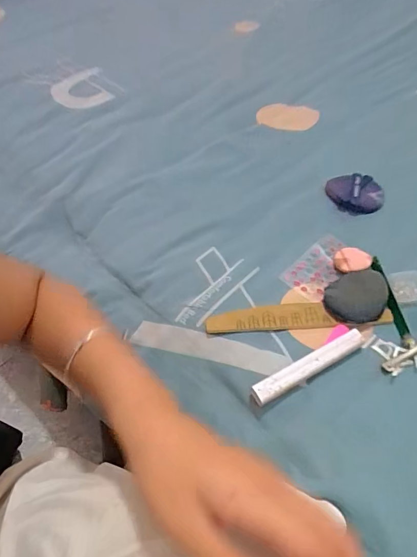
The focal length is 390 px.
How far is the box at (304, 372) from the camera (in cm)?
34.6
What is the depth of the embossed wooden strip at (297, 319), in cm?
37.8
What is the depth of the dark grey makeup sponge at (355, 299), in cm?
38.4
